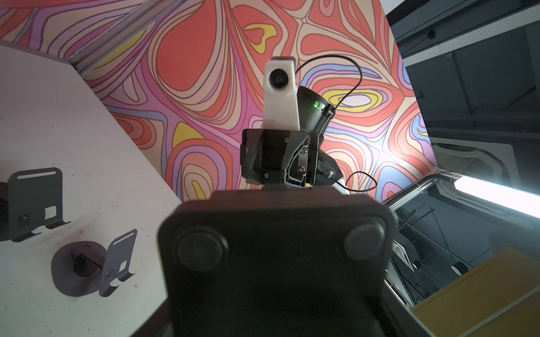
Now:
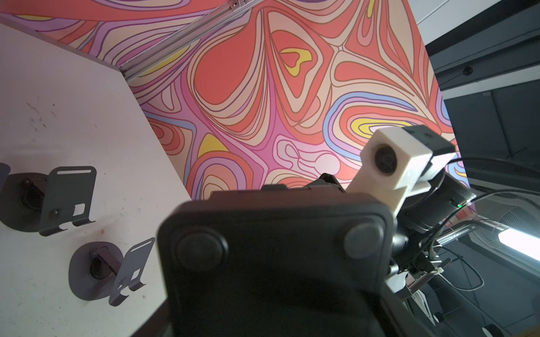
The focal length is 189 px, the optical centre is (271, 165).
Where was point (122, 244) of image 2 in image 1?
[104, 241]
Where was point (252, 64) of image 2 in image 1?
[217, 44]
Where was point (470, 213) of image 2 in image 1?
[433, 167]
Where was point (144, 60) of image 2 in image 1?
[96, 50]
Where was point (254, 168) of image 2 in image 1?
[232, 152]
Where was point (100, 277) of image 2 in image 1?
[86, 274]
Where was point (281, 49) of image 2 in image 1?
[244, 26]
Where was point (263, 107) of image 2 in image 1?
[233, 88]
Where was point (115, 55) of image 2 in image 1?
[61, 46]
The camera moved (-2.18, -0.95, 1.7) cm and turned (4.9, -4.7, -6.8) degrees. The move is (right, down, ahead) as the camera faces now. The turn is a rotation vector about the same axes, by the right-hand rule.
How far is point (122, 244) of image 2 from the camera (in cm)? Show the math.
Same point in image 1: (104, 241)
Lens distortion: small
With the camera's turn undone = (104, 241) rotated by (-4.9, 4.7, 6.8) degrees = (117, 235)
Parallax in y = 235 − 244 = -9 px, too small to triangulate
Depth ≈ 35.8 cm
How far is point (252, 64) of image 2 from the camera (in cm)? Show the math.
Same point in image 1: (217, 44)
Lens distortion: small, but non-square pixels can throw off triangulation
Depth ≈ 64.8 cm
